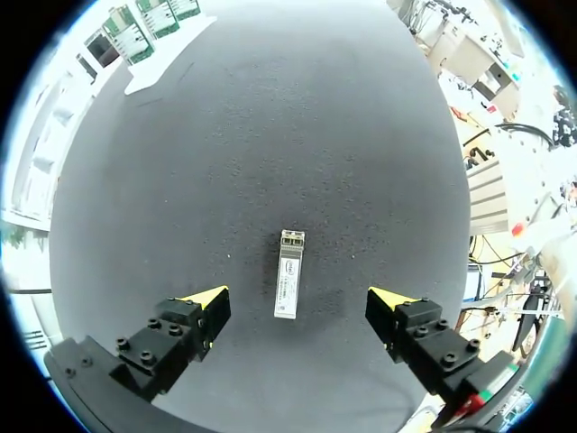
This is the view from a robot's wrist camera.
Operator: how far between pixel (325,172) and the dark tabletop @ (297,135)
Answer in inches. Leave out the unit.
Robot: 1.4
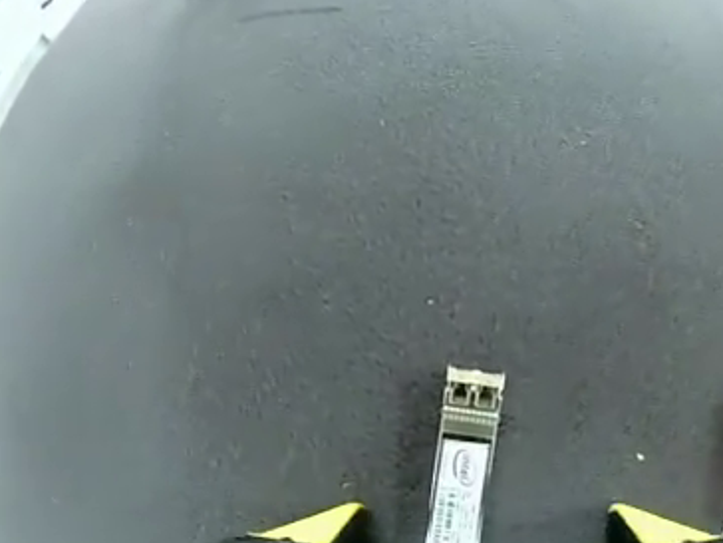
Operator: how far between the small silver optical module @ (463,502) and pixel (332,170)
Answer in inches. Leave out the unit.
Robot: 4.0
